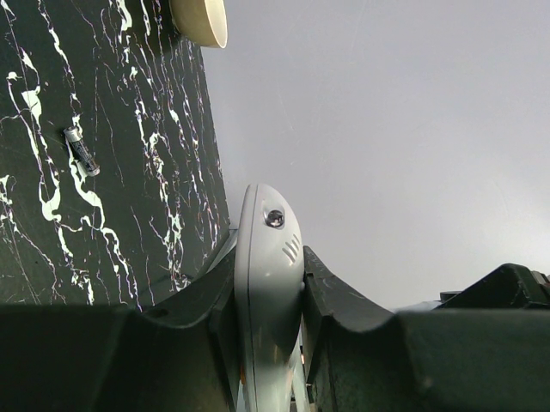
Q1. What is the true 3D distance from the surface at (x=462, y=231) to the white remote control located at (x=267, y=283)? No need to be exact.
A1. Approx. 76 centimetres.

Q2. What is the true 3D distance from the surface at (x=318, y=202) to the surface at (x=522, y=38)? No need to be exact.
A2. Approx. 49 centimetres.

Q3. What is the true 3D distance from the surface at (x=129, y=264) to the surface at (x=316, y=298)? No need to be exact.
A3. Approx. 30 centimetres.

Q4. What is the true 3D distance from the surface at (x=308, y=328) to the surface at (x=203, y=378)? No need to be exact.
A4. Approx. 4 centimetres.

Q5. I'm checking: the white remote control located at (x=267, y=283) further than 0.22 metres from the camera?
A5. No.

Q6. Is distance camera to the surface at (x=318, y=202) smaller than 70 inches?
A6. Yes.

